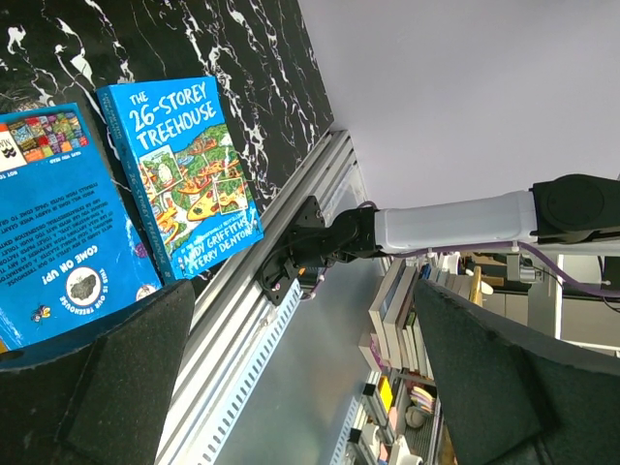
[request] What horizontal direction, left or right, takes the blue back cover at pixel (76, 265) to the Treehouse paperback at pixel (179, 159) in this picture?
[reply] Right
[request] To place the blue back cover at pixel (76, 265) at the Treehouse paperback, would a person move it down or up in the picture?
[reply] Up
